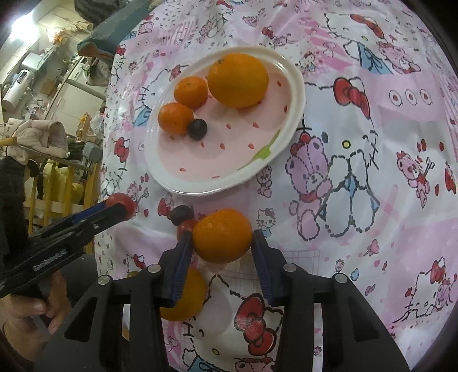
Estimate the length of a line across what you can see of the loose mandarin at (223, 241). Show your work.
Real span ≈ 3.5 cm
Endpoints: (216, 211), (229, 262)
Apparent span = √((229 - 216)² + (262 - 211)²) = 53 px
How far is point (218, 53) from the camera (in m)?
0.185
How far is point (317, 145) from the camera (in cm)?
12.4
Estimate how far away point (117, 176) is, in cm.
24.7
